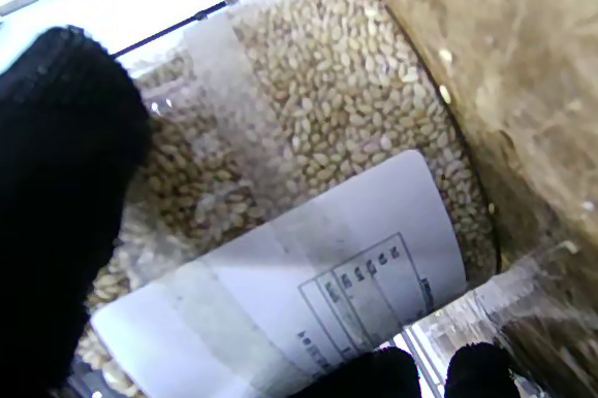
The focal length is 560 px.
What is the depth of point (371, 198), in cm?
9.5
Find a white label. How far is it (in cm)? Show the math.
Pixel: (300, 296)
Edges: (136, 382), (448, 221)
Apparent size = √((448 - 136)² + (382 - 221)²) = 351 px
True size ≈ 6.0 cm
Depth = focal length · true size / apparent size = 560 · 6.0 / 351 = 9.6 cm
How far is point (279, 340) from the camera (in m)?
0.098
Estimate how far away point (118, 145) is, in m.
0.073
